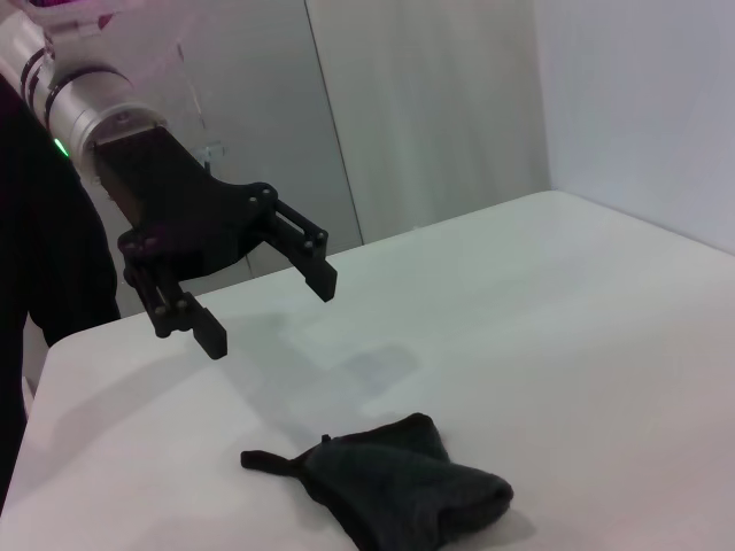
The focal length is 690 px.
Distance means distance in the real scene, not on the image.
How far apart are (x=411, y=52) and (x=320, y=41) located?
53.9 centimetres

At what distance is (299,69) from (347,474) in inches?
64.02

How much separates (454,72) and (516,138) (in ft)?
0.656

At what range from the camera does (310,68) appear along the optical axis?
1.870m

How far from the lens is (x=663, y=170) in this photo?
0.627 m

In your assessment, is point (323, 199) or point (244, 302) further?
point (323, 199)

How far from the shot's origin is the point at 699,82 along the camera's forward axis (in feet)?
1.806

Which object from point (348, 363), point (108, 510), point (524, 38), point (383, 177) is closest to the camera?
point (108, 510)

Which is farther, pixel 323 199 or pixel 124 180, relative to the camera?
pixel 323 199

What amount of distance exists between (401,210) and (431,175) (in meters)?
0.242

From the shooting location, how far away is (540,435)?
0.422 m

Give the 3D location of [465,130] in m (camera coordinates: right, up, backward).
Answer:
(0.166, 0.270, -1.273)

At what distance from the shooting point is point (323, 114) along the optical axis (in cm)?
192.9

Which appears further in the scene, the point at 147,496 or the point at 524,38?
the point at 524,38

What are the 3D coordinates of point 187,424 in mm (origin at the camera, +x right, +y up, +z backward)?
(-137, -107, -511)

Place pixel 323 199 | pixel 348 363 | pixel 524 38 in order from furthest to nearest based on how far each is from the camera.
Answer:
pixel 323 199 → pixel 524 38 → pixel 348 363

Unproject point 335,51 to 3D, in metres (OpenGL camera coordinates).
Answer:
(-0.098, 0.570, -1.754)

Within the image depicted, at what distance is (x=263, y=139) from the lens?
1.915m

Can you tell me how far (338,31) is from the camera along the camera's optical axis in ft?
5.545

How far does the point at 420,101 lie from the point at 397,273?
809mm

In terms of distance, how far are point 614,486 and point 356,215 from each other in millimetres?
1723

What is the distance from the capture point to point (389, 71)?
58.69 inches

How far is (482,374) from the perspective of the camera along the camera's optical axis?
0.492 meters
